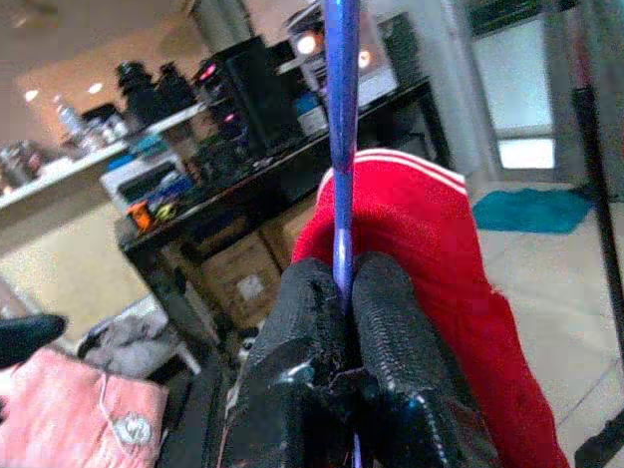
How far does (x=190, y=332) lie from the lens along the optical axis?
3.791ft

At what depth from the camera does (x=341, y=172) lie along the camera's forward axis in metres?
0.079

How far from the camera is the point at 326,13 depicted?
6.9 centimetres

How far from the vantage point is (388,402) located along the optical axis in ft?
0.192

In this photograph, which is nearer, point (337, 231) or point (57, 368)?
point (337, 231)

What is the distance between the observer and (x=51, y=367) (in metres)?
0.764

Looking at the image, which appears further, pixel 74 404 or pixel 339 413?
pixel 74 404

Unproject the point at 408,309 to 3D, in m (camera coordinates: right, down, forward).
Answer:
(0.017, 0.013, 0.070)

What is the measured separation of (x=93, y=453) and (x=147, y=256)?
593 mm

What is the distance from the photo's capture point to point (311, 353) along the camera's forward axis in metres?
0.063

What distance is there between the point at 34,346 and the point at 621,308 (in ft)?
2.853

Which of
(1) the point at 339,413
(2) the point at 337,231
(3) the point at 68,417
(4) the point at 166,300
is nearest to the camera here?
(1) the point at 339,413

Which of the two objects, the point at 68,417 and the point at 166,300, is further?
the point at 166,300

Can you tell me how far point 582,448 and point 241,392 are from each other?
3.250 ft

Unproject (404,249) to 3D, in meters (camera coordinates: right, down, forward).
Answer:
(0.026, 0.004, 0.112)

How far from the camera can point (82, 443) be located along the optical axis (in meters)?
0.753

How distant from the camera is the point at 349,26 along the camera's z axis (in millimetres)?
68

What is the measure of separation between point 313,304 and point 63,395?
881 mm

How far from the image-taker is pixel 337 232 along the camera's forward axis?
87 mm

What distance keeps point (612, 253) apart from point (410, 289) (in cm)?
77.7

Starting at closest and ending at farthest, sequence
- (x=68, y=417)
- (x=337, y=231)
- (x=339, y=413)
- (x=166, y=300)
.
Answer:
(x=339, y=413), (x=337, y=231), (x=68, y=417), (x=166, y=300)

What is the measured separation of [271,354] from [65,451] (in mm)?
888

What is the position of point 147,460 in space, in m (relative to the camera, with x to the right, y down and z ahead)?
(-0.337, 0.463, 0.823)
